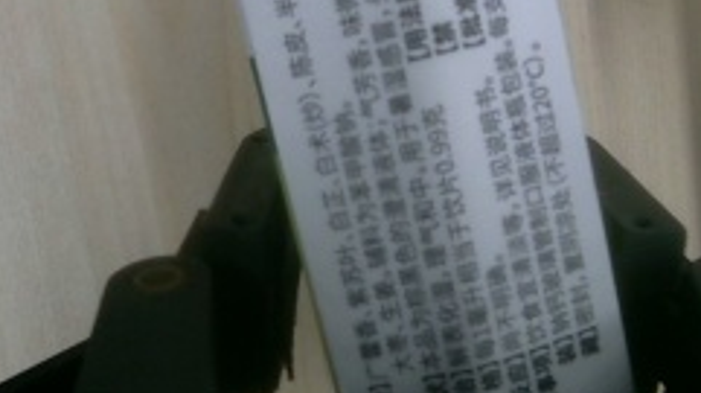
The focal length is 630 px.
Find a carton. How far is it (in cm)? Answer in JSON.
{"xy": [394, 71], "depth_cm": 7.8}
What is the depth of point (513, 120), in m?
0.08
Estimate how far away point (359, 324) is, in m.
0.08
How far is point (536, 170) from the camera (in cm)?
7.6
